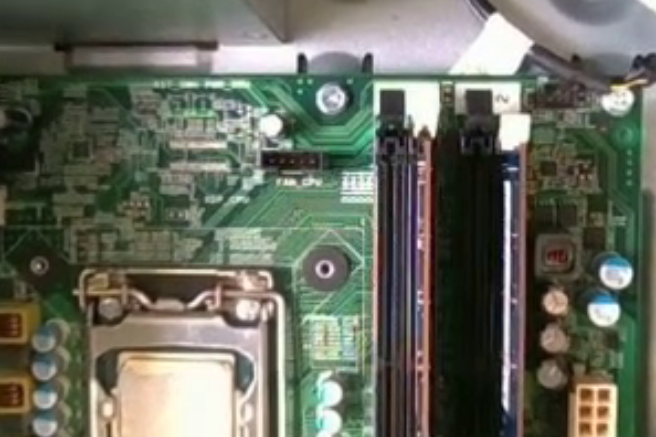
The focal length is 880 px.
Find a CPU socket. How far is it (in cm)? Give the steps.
Location: (184, 343)
Edges: (91, 398), (281, 398)
Span in the image = 281 − 91 = 190 px
True span ≈ 4.9 cm
Depth = focal length × true span / span in the image = 880 × 4.9 / 190 = 22.7 cm
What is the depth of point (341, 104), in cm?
22.1
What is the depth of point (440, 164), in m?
0.21
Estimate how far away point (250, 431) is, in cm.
22.3
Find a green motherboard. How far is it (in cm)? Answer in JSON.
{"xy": [62, 307], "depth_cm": 22.7}
